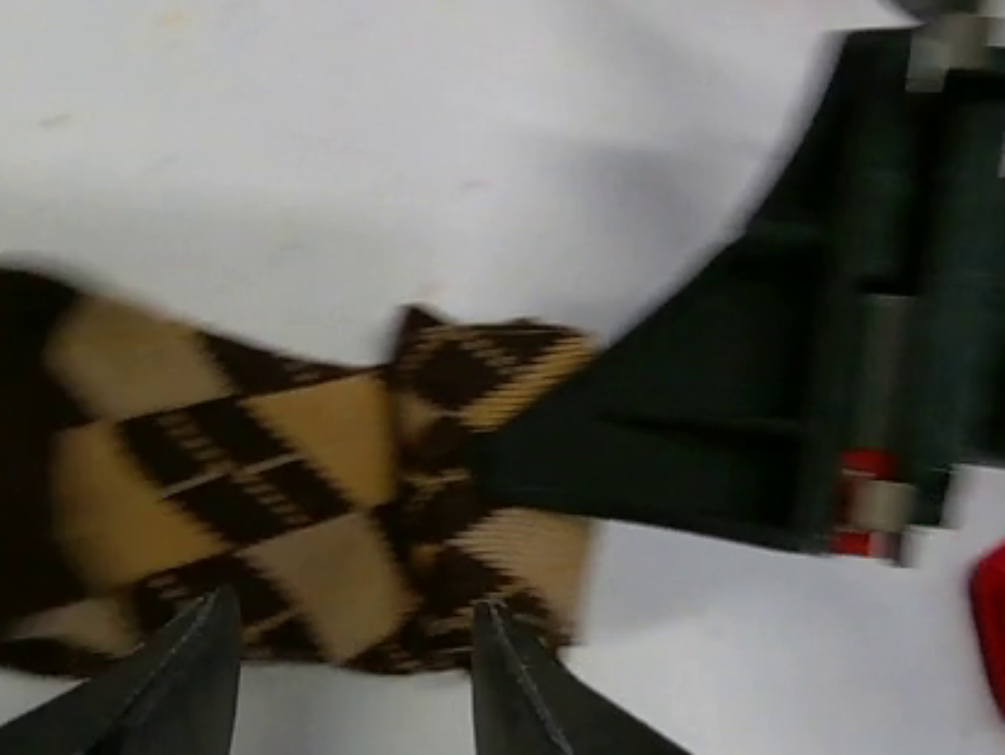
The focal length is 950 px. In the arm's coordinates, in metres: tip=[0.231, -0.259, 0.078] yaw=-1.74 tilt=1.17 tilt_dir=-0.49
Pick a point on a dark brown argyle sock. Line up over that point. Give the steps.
Dark brown argyle sock: pixel (108, 462)
Going straight down, the gripper lands at: (159, 634)
Gap right in the image ≈ -0.016 m
Gap up in the image ≈ 0.035 m
Image right, in the arm's axes = (cos(yaw), sin(yaw)) = (cos(-1.74), sin(-1.74)) = (-0.168, -0.986)
Image up, in the arm's axes = (-sin(yaw), cos(yaw)) = (0.986, -0.168)
Move = gap right × image right + gap up × image up = -0.016 × (-0.168, -0.986) + 0.035 × (0.986, -0.168) = (0.037, 0.010) m
Goal = tip + move = (0.231, -0.259) + (0.037, 0.010) = (0.268, -0.249) m
Length of the move = √(0.037² + 0.010²) = 0.038 m
Lined up before the move (within 0.02 m)? 0.038 ≥ 0.02, so no
